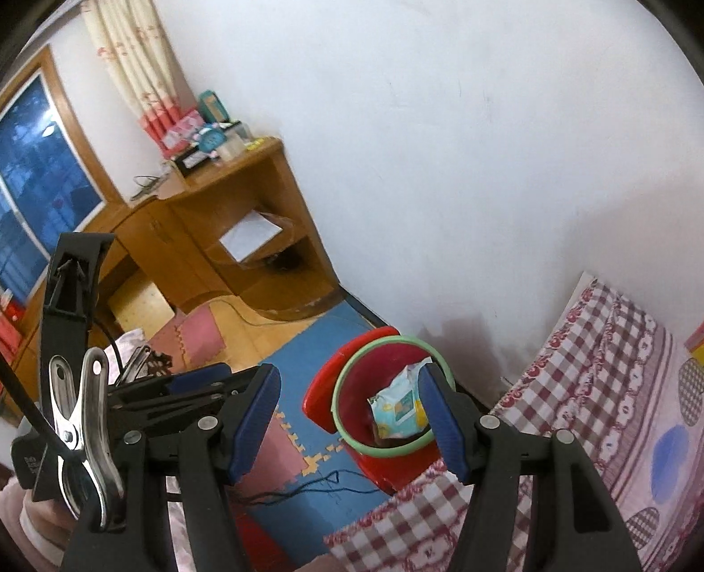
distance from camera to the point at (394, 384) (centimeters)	58.2
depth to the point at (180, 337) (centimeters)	146.2
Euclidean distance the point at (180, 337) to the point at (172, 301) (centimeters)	23.4
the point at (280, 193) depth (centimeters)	93.8
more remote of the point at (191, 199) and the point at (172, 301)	point at (172, 301)
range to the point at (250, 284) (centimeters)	138.7
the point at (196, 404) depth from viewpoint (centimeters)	10.4
